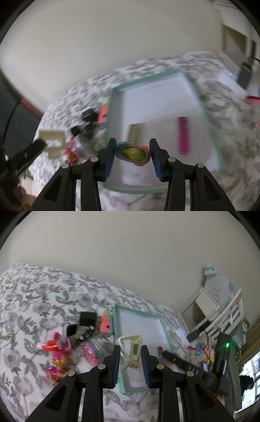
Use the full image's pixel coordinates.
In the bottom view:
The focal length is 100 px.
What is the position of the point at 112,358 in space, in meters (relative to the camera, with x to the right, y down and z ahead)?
(-0.016, 0.034, 0.089)

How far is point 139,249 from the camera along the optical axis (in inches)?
15.88

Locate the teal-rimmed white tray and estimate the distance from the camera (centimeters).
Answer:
(164, 328), 43.0 centimeters

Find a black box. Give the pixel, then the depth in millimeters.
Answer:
[88,319], 263 millimeters

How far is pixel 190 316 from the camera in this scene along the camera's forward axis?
0.758 m

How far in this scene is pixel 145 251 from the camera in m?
0.409

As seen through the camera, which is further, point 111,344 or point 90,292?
point 90,292

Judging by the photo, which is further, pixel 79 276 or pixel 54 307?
pixel 79 276

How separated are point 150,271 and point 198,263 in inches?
13.01

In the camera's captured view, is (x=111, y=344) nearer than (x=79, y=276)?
Yes

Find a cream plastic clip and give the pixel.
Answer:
(130,352)

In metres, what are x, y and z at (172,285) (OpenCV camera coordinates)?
(0.268, -0.232, 0.558)

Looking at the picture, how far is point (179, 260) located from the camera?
43.7cm

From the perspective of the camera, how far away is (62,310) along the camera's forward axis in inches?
10.81

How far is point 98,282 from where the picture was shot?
46.4 centimetres

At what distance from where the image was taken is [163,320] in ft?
1.723

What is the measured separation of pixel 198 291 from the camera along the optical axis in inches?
23.04

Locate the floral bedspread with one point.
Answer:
[32, 295]

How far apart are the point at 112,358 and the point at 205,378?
0.150 meters

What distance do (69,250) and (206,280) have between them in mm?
846

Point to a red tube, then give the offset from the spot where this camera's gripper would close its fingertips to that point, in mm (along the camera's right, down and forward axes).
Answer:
(50, 345), offset (-179, 18, 40)

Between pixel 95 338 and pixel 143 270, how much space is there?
424mm
